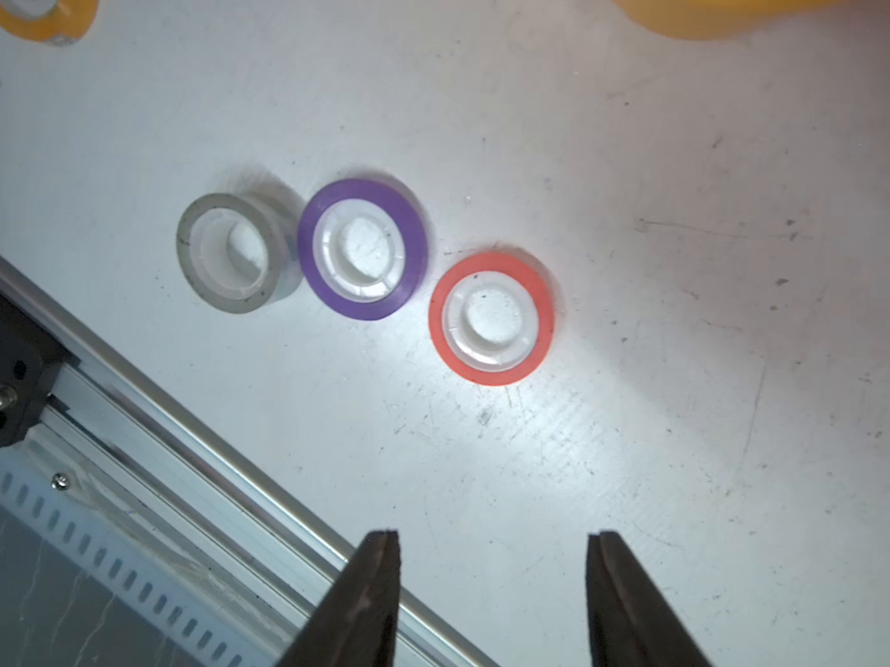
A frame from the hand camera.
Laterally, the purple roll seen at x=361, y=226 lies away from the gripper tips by 0.062m to the left.
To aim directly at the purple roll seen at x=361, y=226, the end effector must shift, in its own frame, up.
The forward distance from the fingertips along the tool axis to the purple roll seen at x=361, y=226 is 0.115m.
